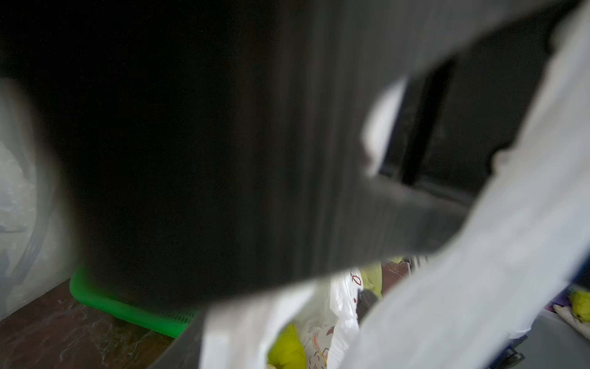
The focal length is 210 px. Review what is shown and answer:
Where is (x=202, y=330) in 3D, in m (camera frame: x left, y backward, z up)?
(0.030, -0.069, -0.046)

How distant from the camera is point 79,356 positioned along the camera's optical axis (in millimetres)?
322

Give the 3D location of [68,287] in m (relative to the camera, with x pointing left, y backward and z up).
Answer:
(0.439, -0.401, -0.190)

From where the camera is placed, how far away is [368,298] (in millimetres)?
90

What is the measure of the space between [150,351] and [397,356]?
1.462ft

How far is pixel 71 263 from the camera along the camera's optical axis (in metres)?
0.436

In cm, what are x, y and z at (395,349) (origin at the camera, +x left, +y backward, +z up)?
(-3.0, -6.2, -4.6)

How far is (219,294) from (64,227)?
56.5cm

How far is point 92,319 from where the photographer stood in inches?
14.42

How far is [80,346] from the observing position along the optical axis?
332mm

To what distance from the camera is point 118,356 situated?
1.080 ft

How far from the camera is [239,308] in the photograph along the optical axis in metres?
0.062

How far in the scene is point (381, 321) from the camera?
6.8cm

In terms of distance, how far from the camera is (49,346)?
1.065 feet

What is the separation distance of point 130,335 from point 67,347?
0.083 meters
